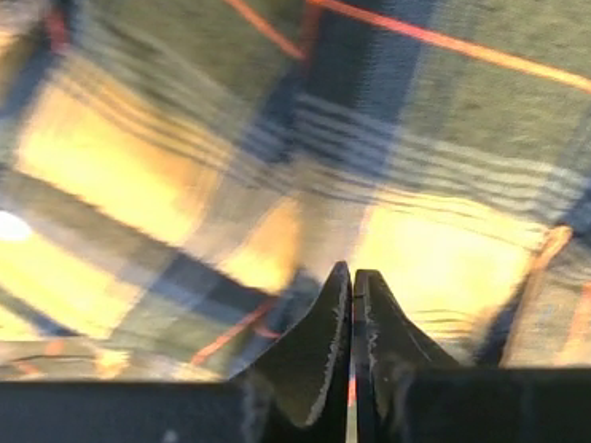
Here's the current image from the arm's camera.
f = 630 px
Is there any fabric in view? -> Yes, fabric fills most of the view.
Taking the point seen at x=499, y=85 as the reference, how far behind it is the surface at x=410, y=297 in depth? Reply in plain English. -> Around 4.5cm deeper.
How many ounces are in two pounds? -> 32 ounces
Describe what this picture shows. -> A dark two-fingered gripper points at a rumpled plaid cloth in yellow, green, blue and white with thin orange lines.
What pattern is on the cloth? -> It has a plaid pattern of crossing bands and thin stripes.
